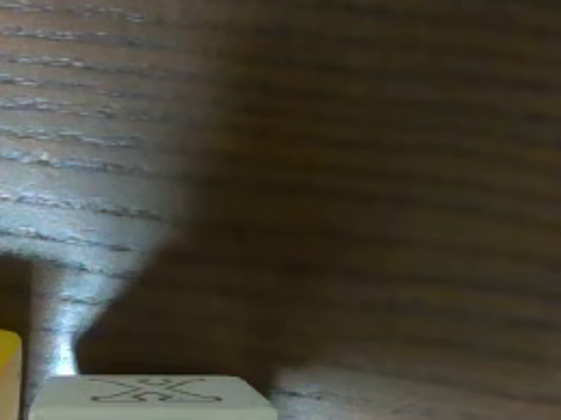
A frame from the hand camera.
point (170, 397) z-depth (cm) ... 9.2
point (295, 351) camera depth (cm) ... 11.4
point (358, 128) / point (295, 351) distance (cm) ... 3.6
point (98, 98) z distance from camera (cm) ... 10.6
estimated depth of point (358, 128) (cm) ... 10.9
